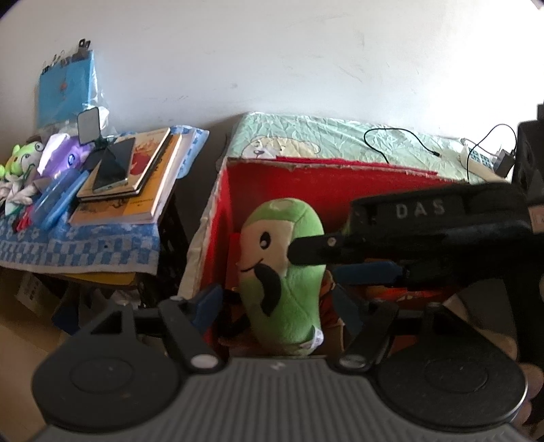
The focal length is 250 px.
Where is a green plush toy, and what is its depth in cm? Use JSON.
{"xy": [278, 292], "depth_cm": 16.5}
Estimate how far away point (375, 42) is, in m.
0.44
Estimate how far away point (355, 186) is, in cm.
25.1
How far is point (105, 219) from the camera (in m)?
0.34
